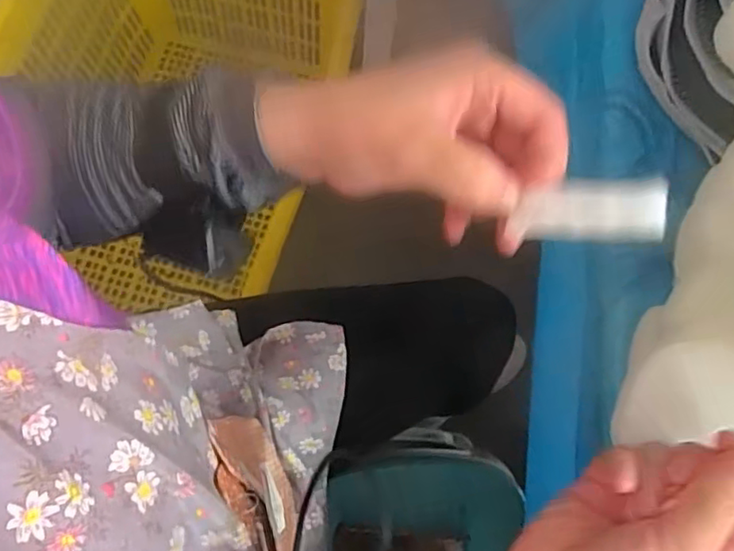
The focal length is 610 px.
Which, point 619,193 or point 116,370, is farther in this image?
point 116,370

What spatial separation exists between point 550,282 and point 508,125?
384mm

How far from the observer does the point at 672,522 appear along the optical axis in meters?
0.251

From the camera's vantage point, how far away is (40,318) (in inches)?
9.42

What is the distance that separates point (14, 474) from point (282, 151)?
0.170 metres

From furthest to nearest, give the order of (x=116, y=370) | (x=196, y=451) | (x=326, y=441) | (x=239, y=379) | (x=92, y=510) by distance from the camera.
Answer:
(x=326, y=441)
(x=239, y=379)
(x=196, y=451)
(x=116, y=370)
(x=92, y=510)

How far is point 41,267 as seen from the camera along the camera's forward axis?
26.6cm

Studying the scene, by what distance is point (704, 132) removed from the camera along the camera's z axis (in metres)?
0.436

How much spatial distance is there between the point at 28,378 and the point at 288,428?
34.8 centimetres

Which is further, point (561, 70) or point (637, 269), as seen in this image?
point (561, 70)

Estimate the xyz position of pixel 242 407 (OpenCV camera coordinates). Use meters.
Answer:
(-0.108, 0.114, 0.520)

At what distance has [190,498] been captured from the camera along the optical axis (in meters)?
0.303

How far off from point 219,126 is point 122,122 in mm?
72

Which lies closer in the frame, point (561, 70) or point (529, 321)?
point (561, 70)

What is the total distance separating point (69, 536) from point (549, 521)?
0.205 m

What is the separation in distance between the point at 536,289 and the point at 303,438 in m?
0.278

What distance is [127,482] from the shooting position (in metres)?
0.267

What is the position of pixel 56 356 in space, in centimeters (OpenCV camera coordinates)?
(-13.2, 3.5, 25.2)

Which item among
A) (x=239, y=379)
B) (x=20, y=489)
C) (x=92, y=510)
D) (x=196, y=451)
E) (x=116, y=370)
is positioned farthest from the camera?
(x=239, y=379)

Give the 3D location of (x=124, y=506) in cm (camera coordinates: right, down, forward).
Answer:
(-10.6, 10.1, 26.1)

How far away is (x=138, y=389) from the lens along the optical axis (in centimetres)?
29.4

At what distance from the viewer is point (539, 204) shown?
24.9 cm

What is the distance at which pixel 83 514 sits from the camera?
0.777 feet
